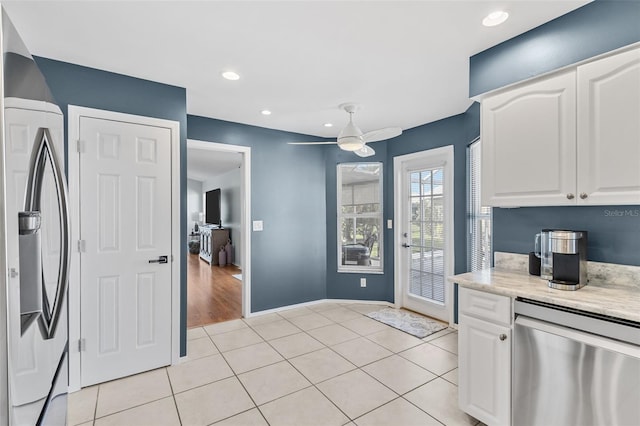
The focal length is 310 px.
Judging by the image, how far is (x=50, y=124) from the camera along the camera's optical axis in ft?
3.62

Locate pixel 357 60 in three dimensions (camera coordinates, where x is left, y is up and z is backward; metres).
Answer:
(-0.28, 1.14, -2.30)

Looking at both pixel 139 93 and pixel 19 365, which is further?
pixel 139 93

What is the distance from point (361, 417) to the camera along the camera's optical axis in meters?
2.02

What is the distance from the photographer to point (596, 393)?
1.39 meters

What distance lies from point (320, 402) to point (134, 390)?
4.67 ft

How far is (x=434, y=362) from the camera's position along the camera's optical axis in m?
2.74

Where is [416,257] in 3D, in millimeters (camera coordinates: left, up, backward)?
(-1305, -602, -4152)

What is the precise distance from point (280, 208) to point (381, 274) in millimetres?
1743

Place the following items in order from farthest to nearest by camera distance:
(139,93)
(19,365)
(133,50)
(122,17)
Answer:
(139,93)
(133,50)
(122,17)
(19,365)

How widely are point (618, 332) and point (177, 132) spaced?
3167 millimetres

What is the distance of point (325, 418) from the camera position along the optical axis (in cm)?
202

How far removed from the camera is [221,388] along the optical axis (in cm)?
237

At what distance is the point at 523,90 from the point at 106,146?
3.02 m

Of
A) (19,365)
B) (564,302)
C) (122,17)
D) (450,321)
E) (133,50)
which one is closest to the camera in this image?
(19,365)

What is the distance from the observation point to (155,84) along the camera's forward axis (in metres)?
2.66

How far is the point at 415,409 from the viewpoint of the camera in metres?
2.10

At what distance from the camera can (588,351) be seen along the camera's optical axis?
1411mm

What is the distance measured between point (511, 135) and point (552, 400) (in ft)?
4.92

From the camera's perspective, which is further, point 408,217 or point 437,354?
point 408,217

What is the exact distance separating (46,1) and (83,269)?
5.75 ft

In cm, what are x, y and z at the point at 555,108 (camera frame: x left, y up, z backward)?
(-137, 61, -178)

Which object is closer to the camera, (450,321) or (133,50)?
(133,50)
